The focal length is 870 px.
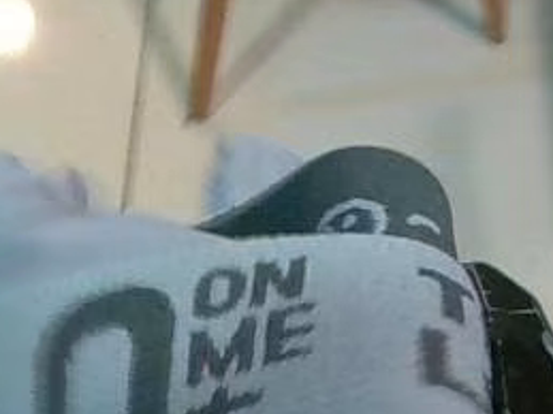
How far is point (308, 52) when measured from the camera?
92.9 cm

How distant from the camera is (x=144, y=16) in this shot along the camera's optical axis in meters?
0.95

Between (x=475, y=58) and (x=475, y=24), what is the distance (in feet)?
0.15

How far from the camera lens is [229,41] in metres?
0.93

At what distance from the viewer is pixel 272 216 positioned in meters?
0.11

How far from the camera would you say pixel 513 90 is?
91.8 cm

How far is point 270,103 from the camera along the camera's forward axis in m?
0.90

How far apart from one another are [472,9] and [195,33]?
1.017 feet

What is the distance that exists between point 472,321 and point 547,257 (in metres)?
0.80

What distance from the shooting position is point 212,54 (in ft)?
2.75

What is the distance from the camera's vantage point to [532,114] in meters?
0.90

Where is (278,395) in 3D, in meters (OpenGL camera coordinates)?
(0.000, -0.015, -0.070)

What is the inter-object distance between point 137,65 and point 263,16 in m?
0.14

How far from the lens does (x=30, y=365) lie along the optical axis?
0.255 ft

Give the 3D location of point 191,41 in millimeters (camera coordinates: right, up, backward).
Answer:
(-89, 176, -935)

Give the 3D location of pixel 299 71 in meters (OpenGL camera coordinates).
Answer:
(0.026, 0.144, -0.919)
